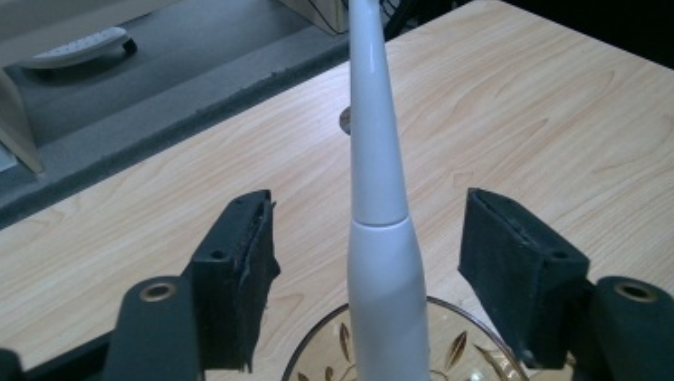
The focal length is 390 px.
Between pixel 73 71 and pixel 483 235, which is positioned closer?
pixel 483 235

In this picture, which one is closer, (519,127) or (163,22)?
(519,127)

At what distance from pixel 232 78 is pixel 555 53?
1.252m

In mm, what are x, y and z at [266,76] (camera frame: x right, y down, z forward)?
(-259, -416, 1436)

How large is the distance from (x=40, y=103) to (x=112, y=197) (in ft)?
4.953

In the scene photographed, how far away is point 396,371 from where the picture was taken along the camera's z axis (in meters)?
0.103

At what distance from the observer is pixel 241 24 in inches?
67.00

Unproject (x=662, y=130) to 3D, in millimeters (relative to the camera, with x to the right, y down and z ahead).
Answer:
(254, -47, 311)

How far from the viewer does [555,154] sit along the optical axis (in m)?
0.304

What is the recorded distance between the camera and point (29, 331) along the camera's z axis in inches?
9.54

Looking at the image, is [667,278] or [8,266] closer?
[667,278]

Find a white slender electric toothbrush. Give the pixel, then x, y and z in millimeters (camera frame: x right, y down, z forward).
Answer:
(382, 251), at (11, 15, 99)

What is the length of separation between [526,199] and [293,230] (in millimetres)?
166

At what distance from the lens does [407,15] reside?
134.0 cm

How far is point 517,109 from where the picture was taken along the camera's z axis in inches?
13.38

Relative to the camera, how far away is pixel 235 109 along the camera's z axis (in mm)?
1384

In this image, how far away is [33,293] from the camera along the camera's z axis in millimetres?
260
